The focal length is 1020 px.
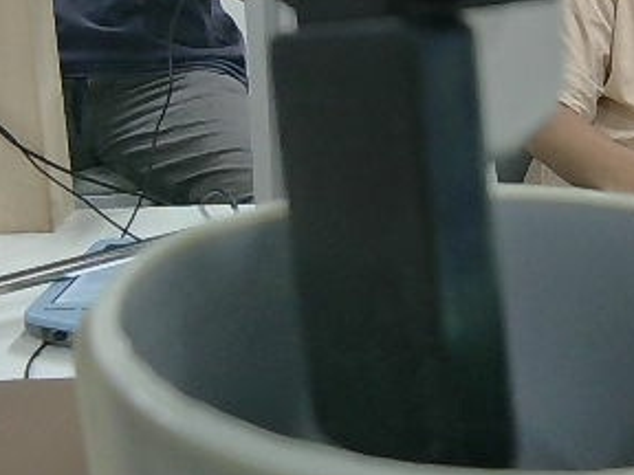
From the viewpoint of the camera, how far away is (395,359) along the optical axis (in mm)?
121

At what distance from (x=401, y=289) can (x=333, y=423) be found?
0.03m

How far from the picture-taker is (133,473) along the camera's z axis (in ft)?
0.31

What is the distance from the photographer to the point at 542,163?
1.52 metres

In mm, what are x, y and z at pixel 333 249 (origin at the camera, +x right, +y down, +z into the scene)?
(2, 1, 123)

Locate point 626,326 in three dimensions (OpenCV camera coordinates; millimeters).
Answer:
(44, 13, 144)

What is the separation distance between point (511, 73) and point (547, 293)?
3.4cm

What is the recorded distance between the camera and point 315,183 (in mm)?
124

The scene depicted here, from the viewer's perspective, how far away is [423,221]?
114 mm

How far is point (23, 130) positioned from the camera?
49.40 inches

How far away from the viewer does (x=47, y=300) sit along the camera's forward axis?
994 millimetres

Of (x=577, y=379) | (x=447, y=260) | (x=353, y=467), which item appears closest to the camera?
(x=353, y=467)

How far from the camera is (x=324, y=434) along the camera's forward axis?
14.0 centimetres

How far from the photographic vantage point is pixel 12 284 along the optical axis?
1021 mm

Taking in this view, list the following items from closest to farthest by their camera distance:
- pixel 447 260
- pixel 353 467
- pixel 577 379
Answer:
1. pixel 353 467
2. pixel 447 260
3. pixel 577 379

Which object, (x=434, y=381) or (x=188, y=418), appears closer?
(x=188, y=418)

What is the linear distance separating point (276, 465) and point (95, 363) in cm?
2.7

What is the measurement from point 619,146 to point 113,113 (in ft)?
2.54

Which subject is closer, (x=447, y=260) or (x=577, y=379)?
(x=447, y=260)

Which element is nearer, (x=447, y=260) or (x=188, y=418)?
(x=188, y=418)

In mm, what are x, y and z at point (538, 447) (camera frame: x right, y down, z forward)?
(33, 31, 152)
